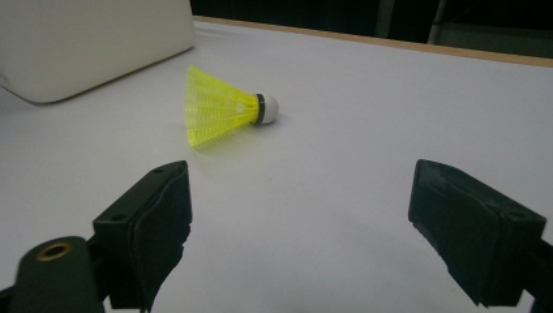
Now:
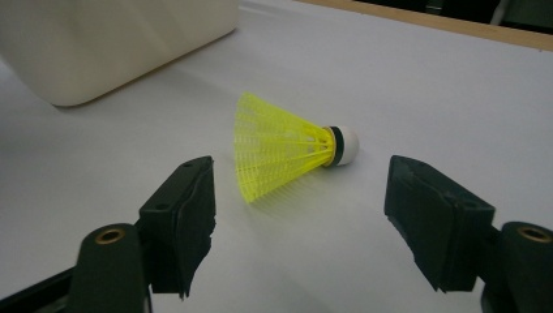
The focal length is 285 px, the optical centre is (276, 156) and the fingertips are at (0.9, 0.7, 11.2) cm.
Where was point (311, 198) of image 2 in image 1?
[242, 144]
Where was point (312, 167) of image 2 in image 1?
[241, 122]
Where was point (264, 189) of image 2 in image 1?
[204, 138]
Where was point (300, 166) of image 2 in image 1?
[232, 119]
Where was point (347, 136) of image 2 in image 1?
[268, 100]
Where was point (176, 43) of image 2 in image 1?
[142, 53]
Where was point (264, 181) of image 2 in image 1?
[204, 133]
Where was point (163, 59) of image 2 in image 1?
[132, 66]
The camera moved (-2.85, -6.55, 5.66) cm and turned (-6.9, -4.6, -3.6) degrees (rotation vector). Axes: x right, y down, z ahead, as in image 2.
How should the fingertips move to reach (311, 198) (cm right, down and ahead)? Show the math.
Match in image 1: (242, 144)
Lens distortion: small
Without the rotation = (242, 144) rotated by (6.9, 4.6, 3.6) degrees = (267, 108)
Parallax in y = 108 − 198 = -90 px
Pixels from centre = 108 − 156 = -48 px
Depth = (focal length × move down − pixels from centre × move ahead) / parallax = (285 × (-6.55) − (-48) × 5.66) / (-90) = (-1866.75 − (-271.68)) / (-90) = -1595.07 / (-90) = 17.7 cm
Right of the camera = (x − centre x) × depth / focal length = (311 − 276) × 17.7 / 285 = 2.2 cm
Down from the camera = (y − centre y) × depth / focal length = (198 − 156) × 17.7 / 285 = 2.6 cm
From the fingertips = (right, down, depth) − fingertips = (2.2, 2.6, 17.7) − (0.9, 0.7, 11.2) = (1.3, 1.9, 6.5) cm
Between the fingers? no
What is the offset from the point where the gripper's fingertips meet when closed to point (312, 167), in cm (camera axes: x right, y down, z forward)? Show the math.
Match in image 1: (241, 122)
Lens distortion: small
Without the rotation = (241, 122) rotated by (6.9, 4.6, 3.6) degrees = (267, 85)
Parallax in y = 85 − 167 = -82 px
Pixels from centre = 85 − 156 = -71 px
Depth = (focal length × move down − pixels from centre × move ahead) / parallax = (285 × (-6.55) − (-71) × 5.66) / (-82) = (-1866.75 − (-401.86)) / (-82) = -1464.89 / (-82) = 17.9 cm
Right of the camera = (x − centre x) × depth / focal length = (312 − 276) × 17.9 / 285 = 2.3 cm
Down from the camera = (y − centre y) × depth / focal length = (167 − 156) × 17.9 / 285 = 0.7 cm
From the fingertips = (right, down, depth) − fingertips = (2.3, 0.7, 17.9) − (0.9, 0.7, 11.2) = (1.4, 0.0, 6.7) cm
Between the fingers? no
